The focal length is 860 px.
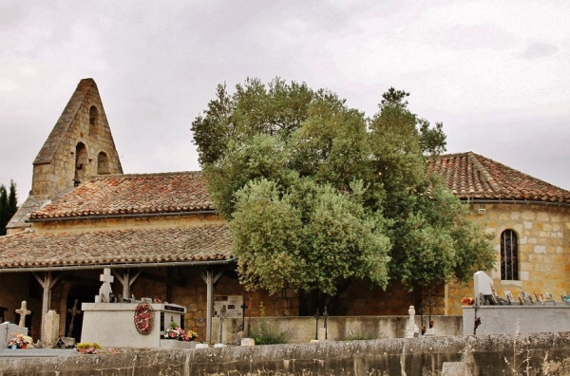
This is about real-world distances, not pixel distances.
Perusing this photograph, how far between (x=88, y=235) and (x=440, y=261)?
13.3 metres

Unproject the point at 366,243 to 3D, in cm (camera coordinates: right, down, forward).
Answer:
(210, 144, 2223)

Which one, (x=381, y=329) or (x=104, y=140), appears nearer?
(x=381, y=329)

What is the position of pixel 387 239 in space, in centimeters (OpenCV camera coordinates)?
(265, 134, 2235)

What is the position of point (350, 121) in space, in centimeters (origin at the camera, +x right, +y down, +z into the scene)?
(180, -186, 2387)

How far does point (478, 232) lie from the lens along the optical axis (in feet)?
81.2

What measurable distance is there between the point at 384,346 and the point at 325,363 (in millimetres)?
817

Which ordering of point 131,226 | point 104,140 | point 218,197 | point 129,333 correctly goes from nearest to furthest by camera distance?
1. point 129,333
2. point 218,197
3. point 131,226
4. point 104,140

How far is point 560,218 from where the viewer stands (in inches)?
1065

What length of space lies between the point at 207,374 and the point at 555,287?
1792 cm

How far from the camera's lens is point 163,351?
1164 cm

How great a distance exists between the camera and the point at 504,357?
934 cm

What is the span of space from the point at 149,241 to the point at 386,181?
853cm

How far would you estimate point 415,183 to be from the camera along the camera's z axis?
81.1 feet

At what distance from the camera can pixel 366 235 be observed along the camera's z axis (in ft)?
73.3

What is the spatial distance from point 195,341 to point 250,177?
4.75 metres

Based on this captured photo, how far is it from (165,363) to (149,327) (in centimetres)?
946

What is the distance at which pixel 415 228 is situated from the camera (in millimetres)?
23787

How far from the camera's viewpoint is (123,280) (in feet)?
84.9

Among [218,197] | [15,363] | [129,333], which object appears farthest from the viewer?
[218,197]

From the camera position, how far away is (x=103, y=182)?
35.5 metres

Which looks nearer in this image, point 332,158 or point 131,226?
point 332,158
